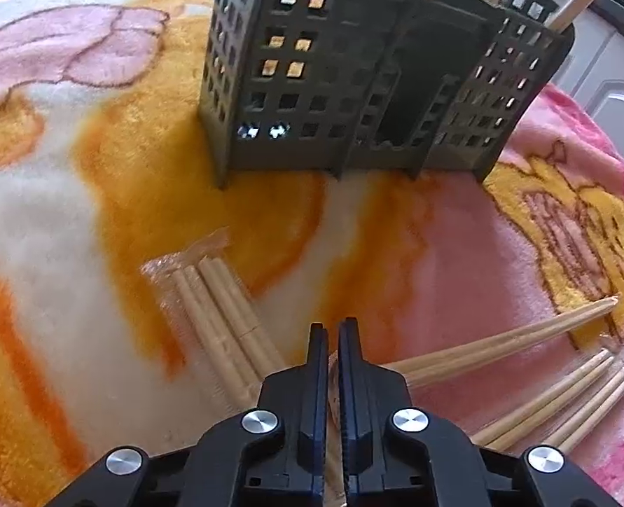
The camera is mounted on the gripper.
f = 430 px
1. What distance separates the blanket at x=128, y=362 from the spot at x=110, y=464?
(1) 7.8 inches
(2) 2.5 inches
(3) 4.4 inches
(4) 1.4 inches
2
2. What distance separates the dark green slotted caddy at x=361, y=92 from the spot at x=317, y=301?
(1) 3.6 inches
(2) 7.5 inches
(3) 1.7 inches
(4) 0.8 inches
1
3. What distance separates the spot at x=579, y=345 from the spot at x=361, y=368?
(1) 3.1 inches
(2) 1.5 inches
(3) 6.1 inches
3
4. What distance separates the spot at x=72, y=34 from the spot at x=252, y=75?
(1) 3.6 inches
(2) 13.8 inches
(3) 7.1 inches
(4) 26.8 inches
3
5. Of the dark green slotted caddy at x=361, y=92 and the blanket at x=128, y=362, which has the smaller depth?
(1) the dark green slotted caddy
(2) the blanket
2
